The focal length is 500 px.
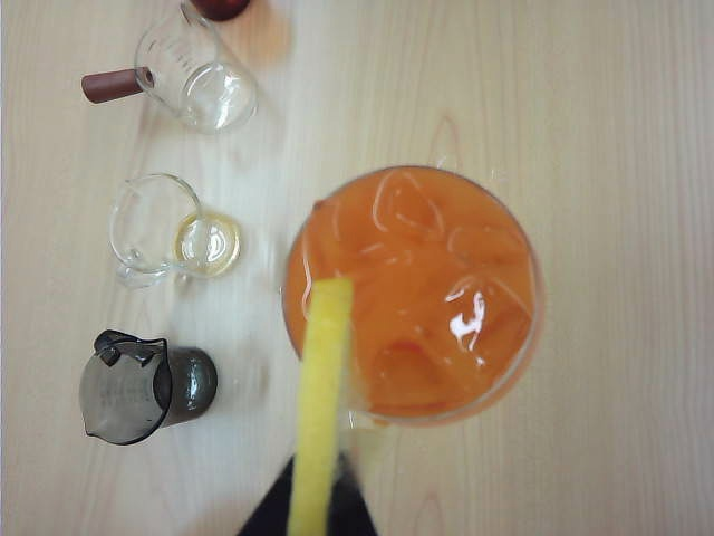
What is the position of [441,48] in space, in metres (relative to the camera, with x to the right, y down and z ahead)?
(0.051, -0.151, 0.347)

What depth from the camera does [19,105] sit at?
41.3 centimetres

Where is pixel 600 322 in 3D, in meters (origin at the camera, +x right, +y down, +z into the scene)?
(0.139, 0.031, 0.302)

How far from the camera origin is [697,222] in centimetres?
29.9

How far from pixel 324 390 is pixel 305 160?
0.29 meters

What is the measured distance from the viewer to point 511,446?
11.85 inches

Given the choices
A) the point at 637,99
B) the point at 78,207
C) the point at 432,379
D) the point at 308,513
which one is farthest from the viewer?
the point at 78,207

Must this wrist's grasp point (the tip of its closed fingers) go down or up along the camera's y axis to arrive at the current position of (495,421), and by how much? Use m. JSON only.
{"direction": "down", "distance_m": 0.053}

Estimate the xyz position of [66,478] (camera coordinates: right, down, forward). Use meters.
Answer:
(-0.209, 0.146, 0.354)

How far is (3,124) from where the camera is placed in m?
0.41

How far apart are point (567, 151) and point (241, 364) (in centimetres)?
25.3

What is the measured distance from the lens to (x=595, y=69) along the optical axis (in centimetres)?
32.4

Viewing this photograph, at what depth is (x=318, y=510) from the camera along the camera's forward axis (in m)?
0.08

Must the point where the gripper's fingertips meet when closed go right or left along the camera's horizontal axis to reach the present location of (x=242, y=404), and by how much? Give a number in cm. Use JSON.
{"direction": "left", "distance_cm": 7.3}

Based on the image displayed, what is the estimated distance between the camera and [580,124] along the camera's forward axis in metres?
0.32

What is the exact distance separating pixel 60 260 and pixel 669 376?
418 millimetres

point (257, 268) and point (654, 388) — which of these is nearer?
point (654, 388)

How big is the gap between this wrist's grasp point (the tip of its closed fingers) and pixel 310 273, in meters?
0.05

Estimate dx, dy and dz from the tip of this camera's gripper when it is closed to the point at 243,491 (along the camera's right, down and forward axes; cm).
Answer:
(-7.0, 10.6, 23.3)

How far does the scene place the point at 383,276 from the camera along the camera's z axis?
0.12 m

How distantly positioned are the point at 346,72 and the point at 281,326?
184 mm

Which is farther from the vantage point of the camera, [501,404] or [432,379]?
[501,404]

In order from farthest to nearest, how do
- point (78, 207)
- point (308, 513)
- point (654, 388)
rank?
1. point (78, 207)
2. point (654, 388)
3. point (308, 513)

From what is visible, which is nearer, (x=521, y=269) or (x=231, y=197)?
(x=521, y=269)

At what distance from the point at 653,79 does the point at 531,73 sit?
0.239 feet

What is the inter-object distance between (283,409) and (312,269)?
23.2 centimetres

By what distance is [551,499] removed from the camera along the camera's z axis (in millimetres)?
293
